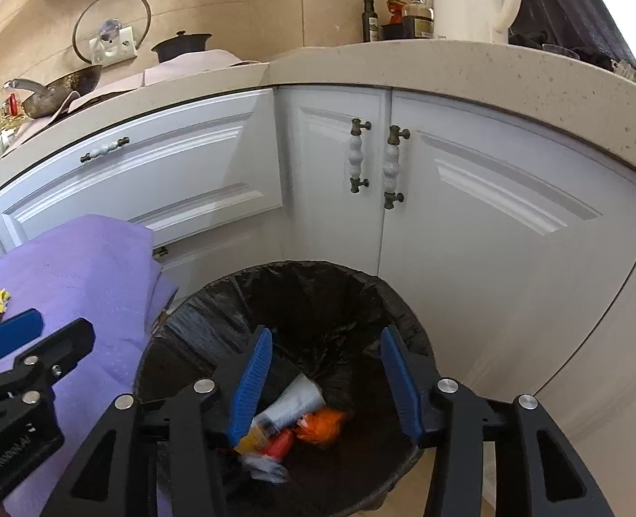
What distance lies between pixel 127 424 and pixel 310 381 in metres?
0.253

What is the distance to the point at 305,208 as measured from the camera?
2.229ft

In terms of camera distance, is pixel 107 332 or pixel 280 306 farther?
pixel 280 306

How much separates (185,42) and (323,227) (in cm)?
70.5

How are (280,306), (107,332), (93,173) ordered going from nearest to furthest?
1. (107,332)
2. (280,306)
3. (93,173)

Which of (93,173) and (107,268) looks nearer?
(107,268)

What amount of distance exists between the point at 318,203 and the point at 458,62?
443 mm

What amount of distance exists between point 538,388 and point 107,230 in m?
0.588

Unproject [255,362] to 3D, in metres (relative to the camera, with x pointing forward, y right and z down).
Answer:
(0.092, -0.022, 0.036)

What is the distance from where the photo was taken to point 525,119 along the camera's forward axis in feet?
0.562

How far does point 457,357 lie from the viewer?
364mm

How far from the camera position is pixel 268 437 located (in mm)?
245

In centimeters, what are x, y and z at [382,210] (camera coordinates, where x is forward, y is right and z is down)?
(42.3, 9.9, -7.5)

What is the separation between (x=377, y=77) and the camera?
0.953 feet

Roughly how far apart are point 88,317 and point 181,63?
0.714 meters

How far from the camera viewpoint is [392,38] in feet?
2.030

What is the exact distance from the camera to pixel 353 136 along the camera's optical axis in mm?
370

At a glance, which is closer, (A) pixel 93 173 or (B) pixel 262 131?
(A) pixel 93 173

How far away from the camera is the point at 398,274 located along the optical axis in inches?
17.34

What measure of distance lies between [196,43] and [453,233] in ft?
2.847

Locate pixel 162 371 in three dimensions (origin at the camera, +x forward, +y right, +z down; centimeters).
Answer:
(23.3, -15.7, 11.2)

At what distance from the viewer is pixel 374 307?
279 mm

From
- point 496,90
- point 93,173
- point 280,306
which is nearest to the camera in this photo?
point 496,90
